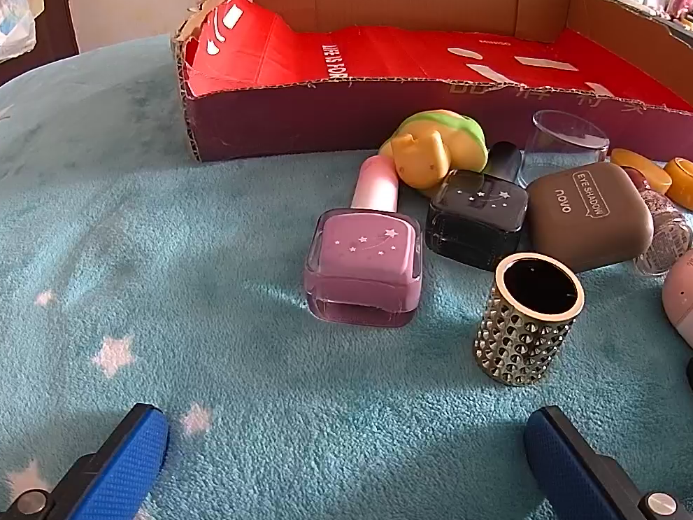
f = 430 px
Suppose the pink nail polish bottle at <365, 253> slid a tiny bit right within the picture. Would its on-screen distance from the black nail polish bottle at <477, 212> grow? no
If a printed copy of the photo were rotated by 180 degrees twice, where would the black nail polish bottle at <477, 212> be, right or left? right
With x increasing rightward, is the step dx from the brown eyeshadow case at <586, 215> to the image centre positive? no
